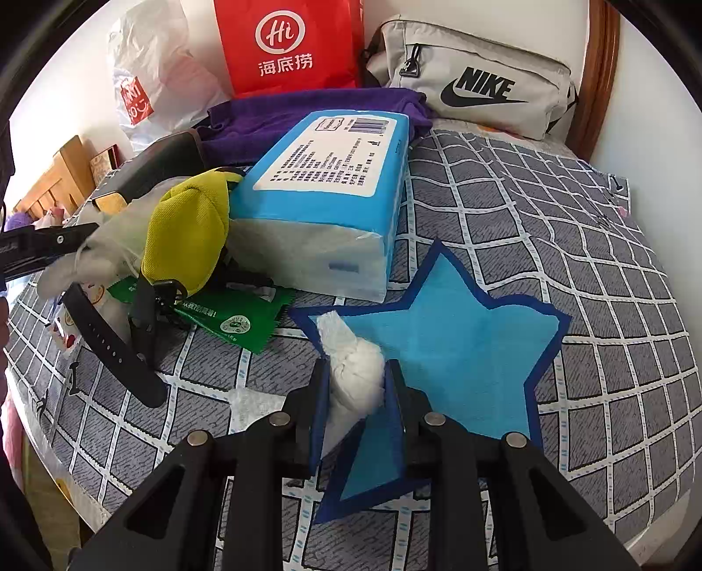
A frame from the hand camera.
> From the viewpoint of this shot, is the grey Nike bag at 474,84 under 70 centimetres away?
Yes.
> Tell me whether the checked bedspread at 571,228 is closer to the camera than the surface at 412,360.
No.
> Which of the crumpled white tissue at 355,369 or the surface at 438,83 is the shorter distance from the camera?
The crumpled white tissue at 355,369.
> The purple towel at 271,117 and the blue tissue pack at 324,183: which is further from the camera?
The purple towel.
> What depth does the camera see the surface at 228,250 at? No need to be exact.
14 centimetres.
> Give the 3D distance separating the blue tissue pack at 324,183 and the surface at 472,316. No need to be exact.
10 centimetres.
